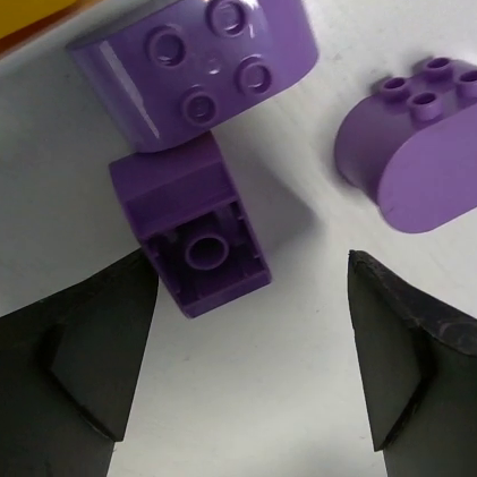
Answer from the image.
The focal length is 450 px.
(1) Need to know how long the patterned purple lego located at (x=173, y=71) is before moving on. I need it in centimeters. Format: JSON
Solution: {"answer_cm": 5.7}
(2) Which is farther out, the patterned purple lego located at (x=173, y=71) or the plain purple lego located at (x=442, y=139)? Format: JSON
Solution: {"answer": "plain purple lego"}
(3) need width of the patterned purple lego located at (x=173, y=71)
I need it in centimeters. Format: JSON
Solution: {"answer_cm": 3.0}
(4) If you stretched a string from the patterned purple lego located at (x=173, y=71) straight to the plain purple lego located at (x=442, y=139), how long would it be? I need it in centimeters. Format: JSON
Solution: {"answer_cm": 7.7}
